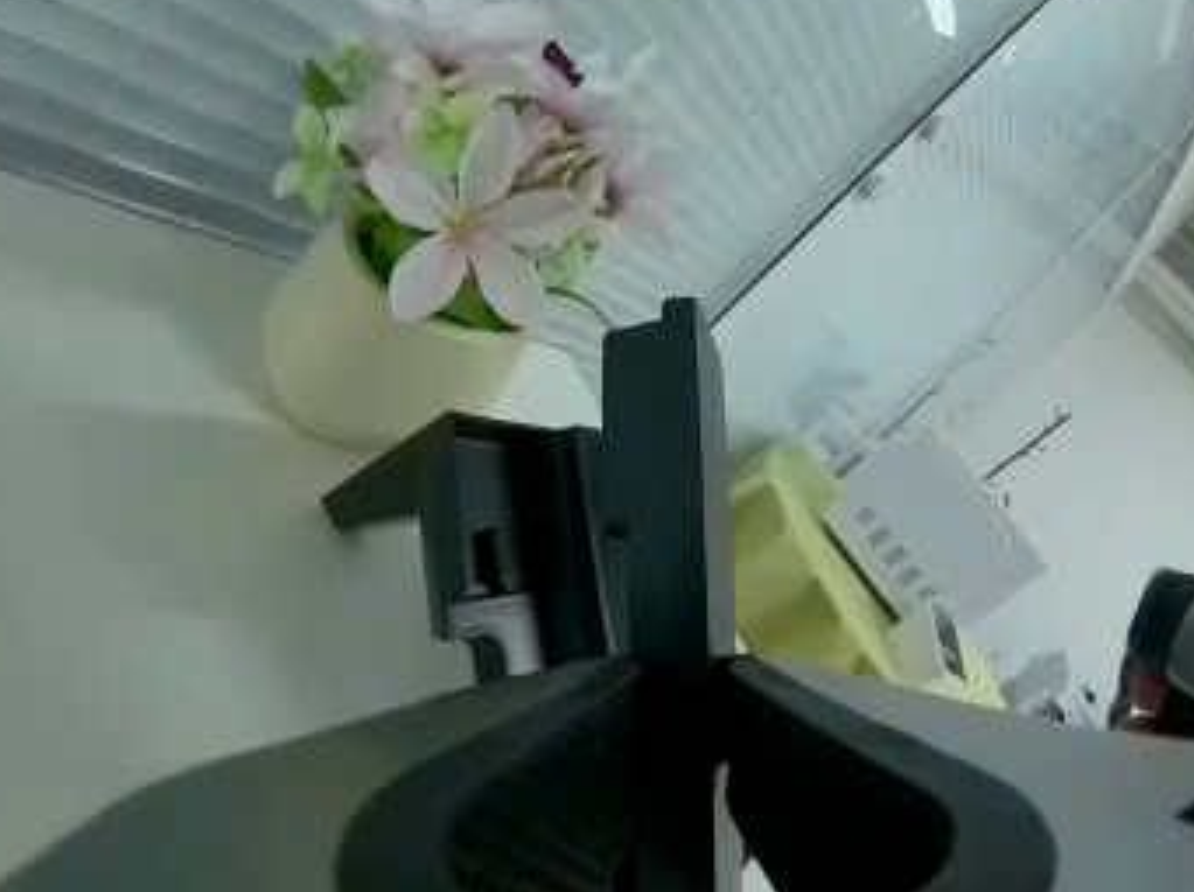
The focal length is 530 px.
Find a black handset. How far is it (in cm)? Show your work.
Position in the image: (674, 547)
Edges: (660, 317), (673, 670)
Size in the image = sqrt((673 - 660)^2 + (670 - 317)^2) = 353 px
Actual size: about 7.3 cm
Distance from the camera = focal length * actual size / size in the image = 530 * 7.3 / 353 = 11.0 cm
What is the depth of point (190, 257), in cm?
21.1
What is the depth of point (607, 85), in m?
0.22
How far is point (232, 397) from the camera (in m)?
0.19
